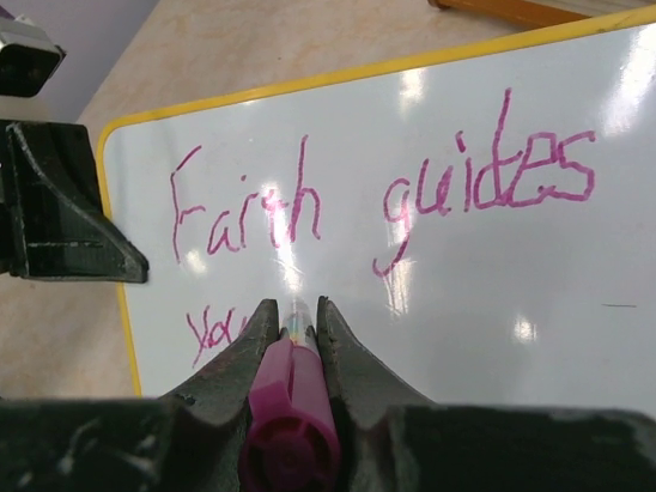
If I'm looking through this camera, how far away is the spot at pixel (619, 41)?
about 17.0 cm
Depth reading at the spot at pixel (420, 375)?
about 22.3 cm
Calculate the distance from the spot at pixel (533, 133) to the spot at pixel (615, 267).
about 6.0 cm
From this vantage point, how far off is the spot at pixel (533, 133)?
about 18.6 cm
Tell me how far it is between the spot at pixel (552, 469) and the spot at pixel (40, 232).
about 32.8 cm
